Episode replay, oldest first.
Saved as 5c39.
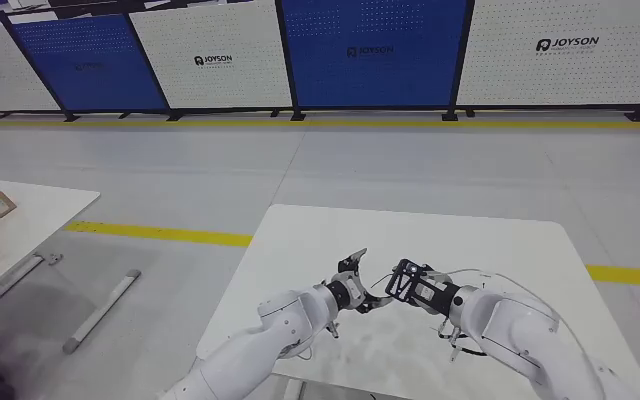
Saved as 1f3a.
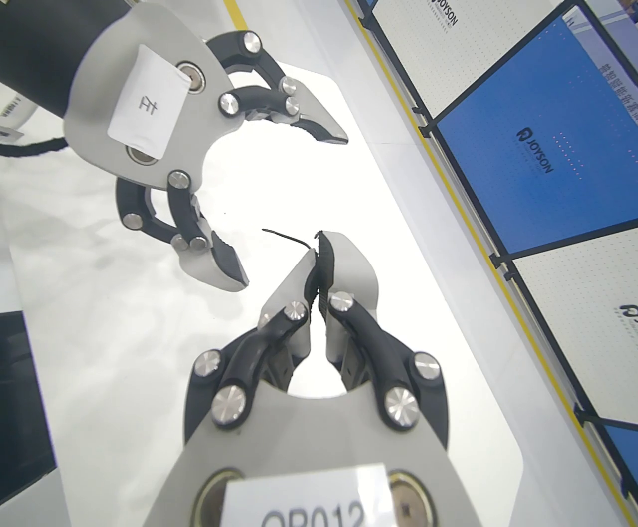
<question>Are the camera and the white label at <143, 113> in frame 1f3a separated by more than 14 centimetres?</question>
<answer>No.</answer>
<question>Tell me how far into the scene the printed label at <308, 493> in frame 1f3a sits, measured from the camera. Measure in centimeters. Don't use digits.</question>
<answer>Four centimetres.</answer>
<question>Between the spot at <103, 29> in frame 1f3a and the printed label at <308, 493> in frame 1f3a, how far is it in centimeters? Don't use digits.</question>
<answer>Sixteen centimetres.</answer>
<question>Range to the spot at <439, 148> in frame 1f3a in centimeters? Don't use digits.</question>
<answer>Two hundred eleven centimetres.</answer>
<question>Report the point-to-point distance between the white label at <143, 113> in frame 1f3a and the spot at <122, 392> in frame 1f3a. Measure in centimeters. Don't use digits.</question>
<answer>Twenty-five centimetres.</answer>
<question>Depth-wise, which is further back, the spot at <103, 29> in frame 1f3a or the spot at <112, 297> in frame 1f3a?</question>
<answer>The spot at <112, 297> in frame 1f3a.</answer>
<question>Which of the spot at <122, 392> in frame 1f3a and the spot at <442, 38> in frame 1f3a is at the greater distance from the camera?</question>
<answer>The spot at <442, 38> in frame 1f3a.</answer>
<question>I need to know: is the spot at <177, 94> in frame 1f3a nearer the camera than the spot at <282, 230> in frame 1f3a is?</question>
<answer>Yes.</answer>
